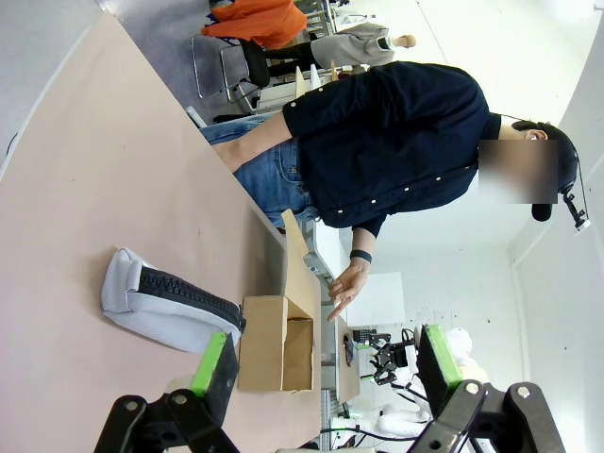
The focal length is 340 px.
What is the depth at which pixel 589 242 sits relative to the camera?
1.718 meters

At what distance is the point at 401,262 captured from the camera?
3617mm

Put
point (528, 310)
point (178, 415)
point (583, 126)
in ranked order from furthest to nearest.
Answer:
point (528, 310) → point (583, 126) → point (178, 415)

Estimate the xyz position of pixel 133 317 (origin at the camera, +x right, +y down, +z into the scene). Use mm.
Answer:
(-167, 85, 303)

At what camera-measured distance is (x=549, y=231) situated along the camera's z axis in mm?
2328

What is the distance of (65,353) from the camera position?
25.5 centimetres

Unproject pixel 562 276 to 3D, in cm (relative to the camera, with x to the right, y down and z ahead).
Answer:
(207.5, 35.4, 214.8)

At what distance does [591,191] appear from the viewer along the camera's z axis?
1.684 m

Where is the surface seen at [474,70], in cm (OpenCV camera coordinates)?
(139.0, -130.6, 231.1)

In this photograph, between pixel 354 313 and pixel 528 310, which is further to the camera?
pixel 528 310

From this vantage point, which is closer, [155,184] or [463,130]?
[155,184]

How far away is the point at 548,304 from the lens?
2.409 m

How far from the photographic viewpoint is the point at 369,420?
6.720 feet

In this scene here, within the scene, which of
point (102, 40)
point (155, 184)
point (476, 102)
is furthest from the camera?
point (476, 102)

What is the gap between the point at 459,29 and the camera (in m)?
2.100

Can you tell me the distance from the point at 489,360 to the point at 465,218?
4.996ft

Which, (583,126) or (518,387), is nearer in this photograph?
(518,387)

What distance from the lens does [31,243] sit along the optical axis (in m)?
0.237

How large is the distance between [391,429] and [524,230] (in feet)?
7.530

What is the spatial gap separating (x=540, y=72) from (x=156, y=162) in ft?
9.538

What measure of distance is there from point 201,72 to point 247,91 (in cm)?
65.1

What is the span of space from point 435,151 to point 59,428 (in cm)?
84.9

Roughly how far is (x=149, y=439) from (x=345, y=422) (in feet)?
7.477
